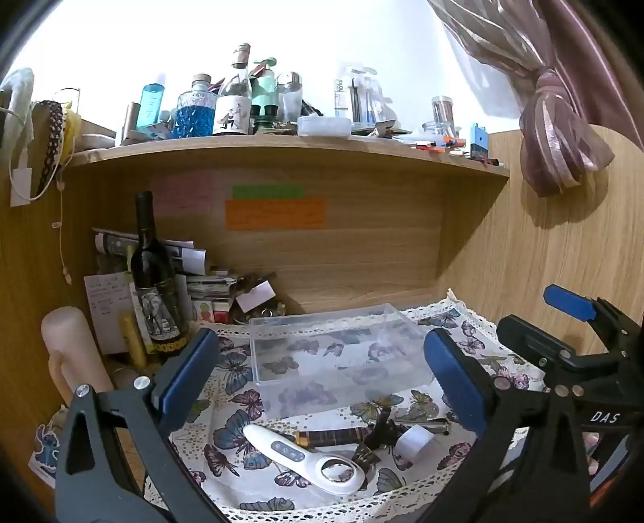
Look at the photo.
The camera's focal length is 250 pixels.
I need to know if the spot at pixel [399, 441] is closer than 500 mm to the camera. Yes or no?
Yes.
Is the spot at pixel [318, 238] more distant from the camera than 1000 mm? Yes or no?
No.
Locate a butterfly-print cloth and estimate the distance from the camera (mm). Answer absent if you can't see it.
[237, 373], 340 mm
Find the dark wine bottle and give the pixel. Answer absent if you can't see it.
[154, 278]
